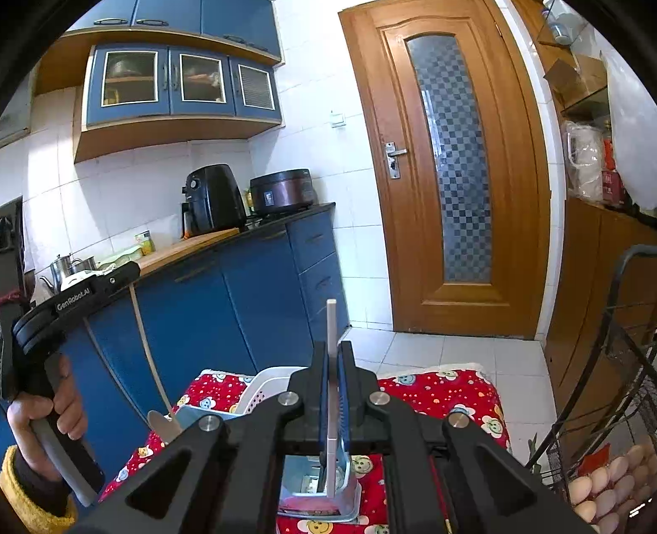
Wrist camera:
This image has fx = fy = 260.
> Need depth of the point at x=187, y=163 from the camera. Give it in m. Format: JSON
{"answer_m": 1.120}
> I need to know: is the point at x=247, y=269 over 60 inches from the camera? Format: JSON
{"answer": false}
